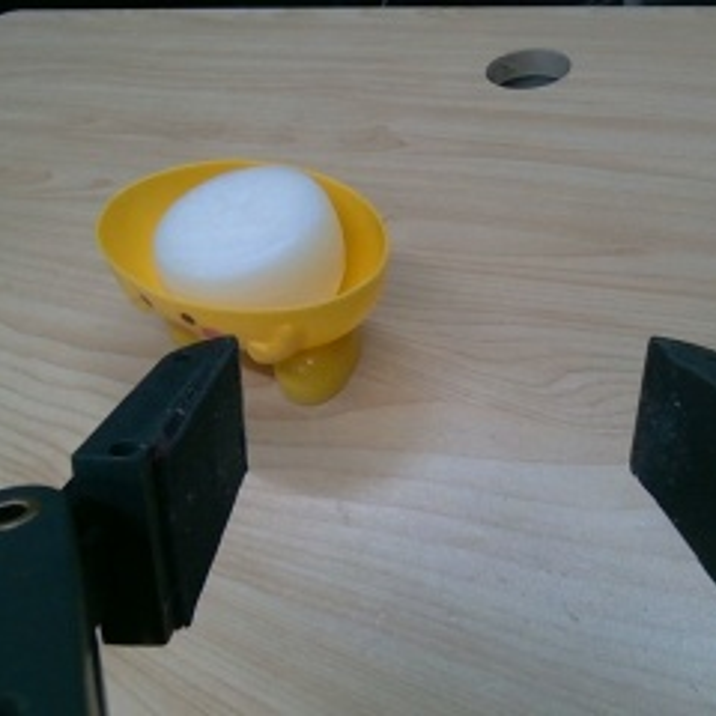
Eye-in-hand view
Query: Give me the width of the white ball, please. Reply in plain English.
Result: 64 mm wide.
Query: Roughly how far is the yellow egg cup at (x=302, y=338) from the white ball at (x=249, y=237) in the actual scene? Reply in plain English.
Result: Close to 39 mm.
